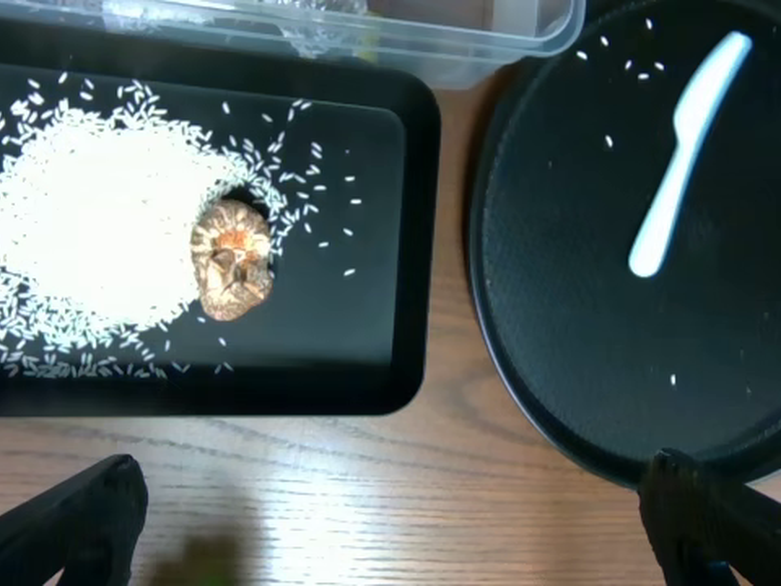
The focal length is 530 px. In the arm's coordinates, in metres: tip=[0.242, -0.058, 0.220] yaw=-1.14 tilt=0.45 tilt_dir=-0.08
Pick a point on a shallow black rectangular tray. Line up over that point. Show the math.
Shallow black rectangular tray: at (327, 347)
Where the gripper would land: (305, 322)
Error right in the image ≈ 0.013 m
Error up in the image ≈ -0.015 m
Image right, in the arm's axes = (cos(yaw), sin(yaw)) = (cos(-1.14), sin(-1.14)) = (0.418, -0.909)
Image up, in the arm's axes = (-sin(yaw), cos(yaw)) = (0.909, 0.418)
Move = error right × image right + error up × image up = 0.013 × (0.418, -0.909) + (-0.015) × (0.909, 0.418) = (-0.008, -0.018) m
Target = tip + move = (0.242, -0.058) + (-0.008, -0.018) = (0.234, -0.076) m
Distance to move = √((-0.008)² + (-0.018)²) = 0.01970 m
Lined up before the move (within 0.02 m)? 0.01970 < 0.02, so yes
